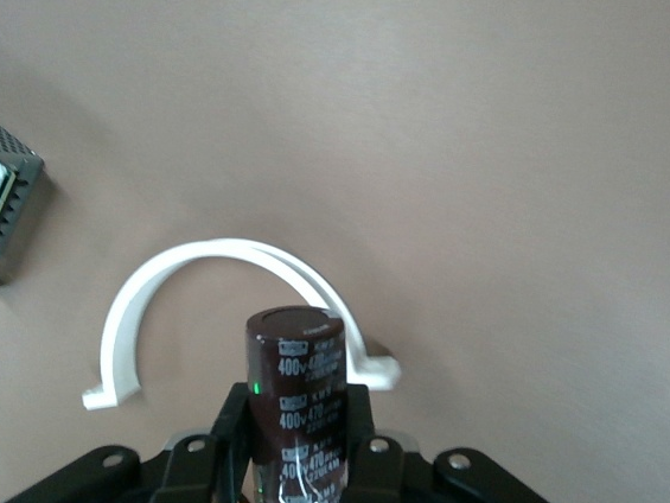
- In the actual world, pixel 326,325 is how far from pixel 128,21? Measure in centimeters.
- 24.5 centimeters
- Measure the straight-line distance from pixel 512,100 to pixel 218,208. Measure in centimeters.
- 17.3 centimeters
- Between pixel 390,464 and pixel 529,380, which is further from where the shot was taken?
- pixel 529,380
- Identify whichever of pixel 128,21 and pixel 512,100 lies farther from the camera.
- pixel 128,21
